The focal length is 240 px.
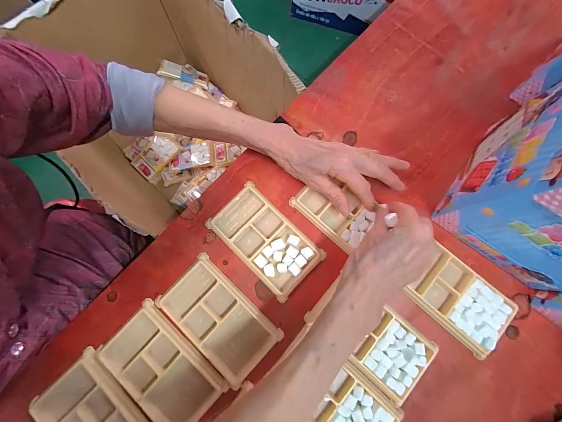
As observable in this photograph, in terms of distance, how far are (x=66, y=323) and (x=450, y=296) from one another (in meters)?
0.47

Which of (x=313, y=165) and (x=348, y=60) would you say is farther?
(x=348, y=60)

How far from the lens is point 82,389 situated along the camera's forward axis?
26.1 centimetres

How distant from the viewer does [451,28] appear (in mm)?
379

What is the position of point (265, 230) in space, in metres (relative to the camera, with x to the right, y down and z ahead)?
(-0.020, 0.025, 0.307)

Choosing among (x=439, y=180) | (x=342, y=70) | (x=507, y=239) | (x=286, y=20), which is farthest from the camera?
(x=286, y=20)

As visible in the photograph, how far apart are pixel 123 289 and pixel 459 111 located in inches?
20.20

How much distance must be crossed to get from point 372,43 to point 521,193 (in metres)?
0.30

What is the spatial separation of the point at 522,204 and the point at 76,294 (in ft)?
1.58

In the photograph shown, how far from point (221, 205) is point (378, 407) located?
0.947 ft

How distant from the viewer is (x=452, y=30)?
37.9cm

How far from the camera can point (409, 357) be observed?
0.27m

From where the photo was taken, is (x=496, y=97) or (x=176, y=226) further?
(x=496, y=97)

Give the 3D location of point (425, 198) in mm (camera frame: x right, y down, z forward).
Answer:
(193, -16, 319)

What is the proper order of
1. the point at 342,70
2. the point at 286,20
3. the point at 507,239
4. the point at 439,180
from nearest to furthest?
the point at 507,239, the point at 439,180, the point at 342,70, the point at 286,20

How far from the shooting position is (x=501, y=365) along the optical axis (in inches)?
10.86

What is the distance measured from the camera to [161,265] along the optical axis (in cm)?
29.5

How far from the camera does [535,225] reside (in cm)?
21.0

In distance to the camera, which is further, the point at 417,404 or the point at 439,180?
the point at 439,180

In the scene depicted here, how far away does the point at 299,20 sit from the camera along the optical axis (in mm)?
1256

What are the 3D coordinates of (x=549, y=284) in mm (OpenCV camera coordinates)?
(294, 80, 261)

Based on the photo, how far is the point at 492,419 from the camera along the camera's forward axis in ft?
0.87

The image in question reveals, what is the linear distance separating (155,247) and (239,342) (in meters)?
0.15
